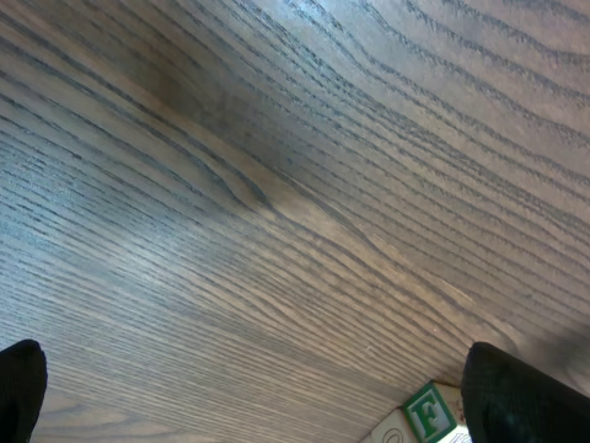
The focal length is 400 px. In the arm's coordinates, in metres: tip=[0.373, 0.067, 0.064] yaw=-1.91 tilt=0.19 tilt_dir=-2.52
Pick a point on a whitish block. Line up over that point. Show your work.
Whitish block: pixel (434, 406)
Where the gripper would land: (217, 210)
Gap right in the image ≈ 0.125 m
Gap up in the image ≈ -0.141 m
Image right, in the arm's axes = (cos(yaw), sin(yaw)) = (cos(-1.91), sin(-1.91)) = (-0.333, -0.943)
Image up, in the arm's axes = (-sin(yaw), cos(yaw)) = (0.943, -0.333)
Move = gap right × image right + gap up × image up = 0.125 × (-0.333, -0.943) + (-0.141) × (0.943, -0.333) = (-0.175, -0.071) m
Goal = tip + move = (0.373, 0.067) + (-0.175, -0.071) = (0.198, -0.004) m
Length of the move = √((-0.175)² + (-0.071)²) = 0.189 m
Lined up before moving (within 0.02 m)? 0.189 ≥ 0.02, so no
